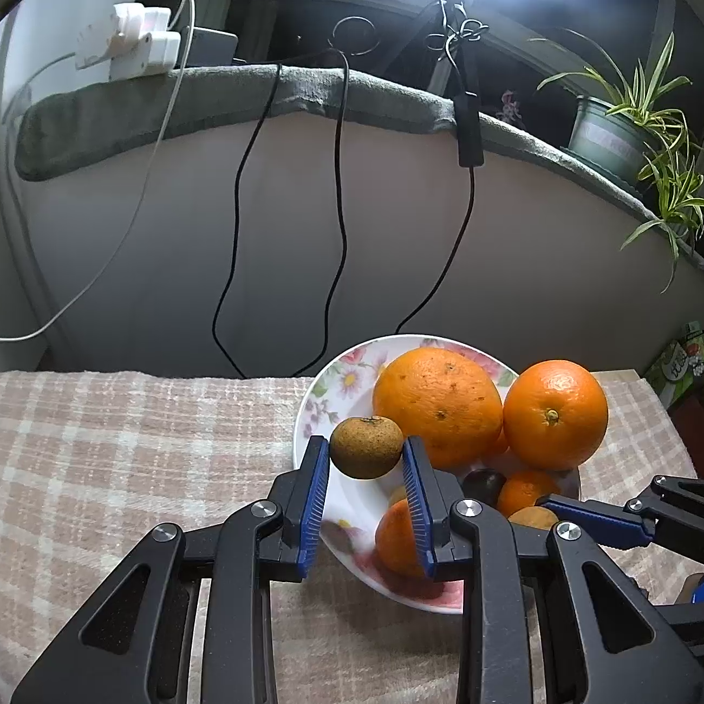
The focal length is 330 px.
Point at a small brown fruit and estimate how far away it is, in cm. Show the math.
Pixel: (367, 447)
Endpoints: (330, 448), (402, 448)
Apparent size = 402 - 330 = 72 px
True size: about 2.6 cm
Depth = focal length * true size / apparent size = 330 * 2.6 / 72 = 11.9 cm
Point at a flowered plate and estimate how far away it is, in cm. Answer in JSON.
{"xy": [318, 389], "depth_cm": 18.2}
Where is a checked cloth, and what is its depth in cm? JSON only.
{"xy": [102, 443], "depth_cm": 14.9}
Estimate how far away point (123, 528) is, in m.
0.123
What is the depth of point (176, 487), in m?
0.150
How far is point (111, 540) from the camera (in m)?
0.116
